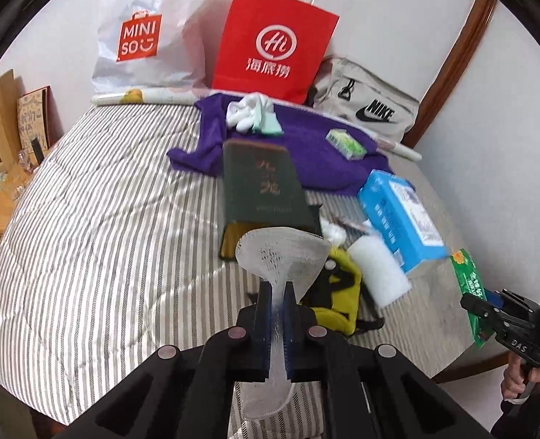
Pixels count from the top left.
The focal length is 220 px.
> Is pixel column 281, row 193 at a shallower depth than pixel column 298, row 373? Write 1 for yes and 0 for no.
0
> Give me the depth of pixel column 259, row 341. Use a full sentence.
From the lens, pixel column 259, row 341 is about 0.071 meters away.
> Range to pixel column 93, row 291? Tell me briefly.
Pixel column 93, row 291 sits 0.149 meters from the camera.
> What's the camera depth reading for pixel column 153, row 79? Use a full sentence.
The distance from the camera to pixel column 153, row 79 is 0.330 meters.
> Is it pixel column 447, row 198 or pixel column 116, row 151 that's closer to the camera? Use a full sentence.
From the camera's viewpoint, the closer of pixel column 447, row 198 and pixel column 116, row 151 is pixel column 116, row 151.
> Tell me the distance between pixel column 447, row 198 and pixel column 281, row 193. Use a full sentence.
The distance separating pixel column 447, row 198 and pixel column 281, row 193 is roughly 0.713 meters.
